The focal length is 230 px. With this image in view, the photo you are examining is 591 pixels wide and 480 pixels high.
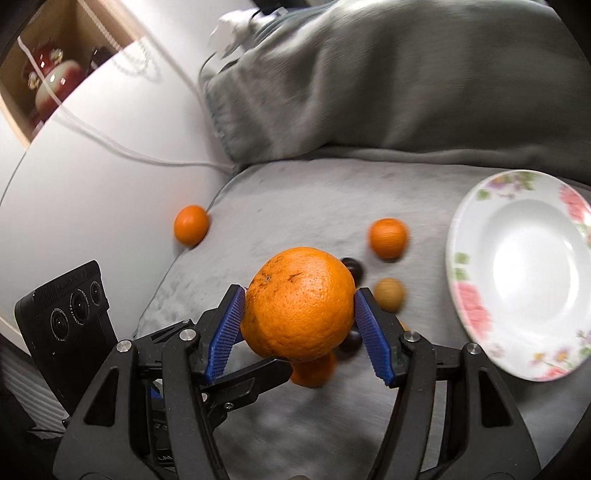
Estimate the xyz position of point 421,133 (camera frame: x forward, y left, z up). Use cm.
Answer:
(21.3, -14.2, 11.4)

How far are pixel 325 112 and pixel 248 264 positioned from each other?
0.209 meters

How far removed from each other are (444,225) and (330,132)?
0.610 feet

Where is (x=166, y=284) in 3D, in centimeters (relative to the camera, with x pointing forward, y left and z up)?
(35.4, 23.6, -9.3)

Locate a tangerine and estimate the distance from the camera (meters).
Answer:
(389, 237), 0.171 meters

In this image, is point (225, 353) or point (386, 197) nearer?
point (225, 353)

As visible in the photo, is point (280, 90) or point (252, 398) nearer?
point (252, 398)

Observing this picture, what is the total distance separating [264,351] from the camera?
0.351ft

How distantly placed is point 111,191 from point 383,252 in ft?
1.358

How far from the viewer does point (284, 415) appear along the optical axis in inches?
5.62

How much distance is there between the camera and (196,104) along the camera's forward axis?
0.372 m

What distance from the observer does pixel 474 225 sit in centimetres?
13.3

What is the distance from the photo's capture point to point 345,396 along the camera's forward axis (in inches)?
5.34

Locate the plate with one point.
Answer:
(525,273)

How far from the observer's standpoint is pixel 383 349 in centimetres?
7.0

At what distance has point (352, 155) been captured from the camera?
296 mm

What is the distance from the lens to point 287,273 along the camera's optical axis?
113mm

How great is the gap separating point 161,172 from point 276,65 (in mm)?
282

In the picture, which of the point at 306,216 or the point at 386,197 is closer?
the point at 386,197
